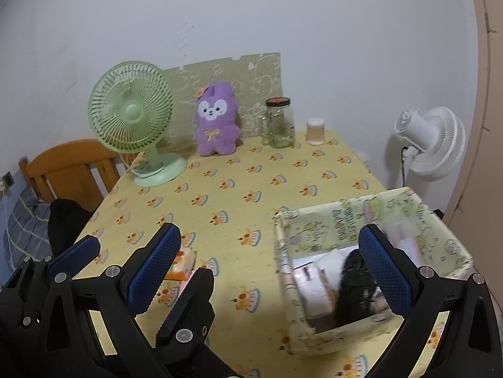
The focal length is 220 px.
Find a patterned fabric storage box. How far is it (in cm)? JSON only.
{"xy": [355, 221], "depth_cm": 26.3}
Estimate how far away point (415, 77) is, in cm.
68.4
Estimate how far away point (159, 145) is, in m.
0.724
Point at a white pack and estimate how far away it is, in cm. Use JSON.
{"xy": [311, 285], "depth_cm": 16.5}
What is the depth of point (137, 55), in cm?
56.4
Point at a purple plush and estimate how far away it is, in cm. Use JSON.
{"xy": [215, 121], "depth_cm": 60.4}
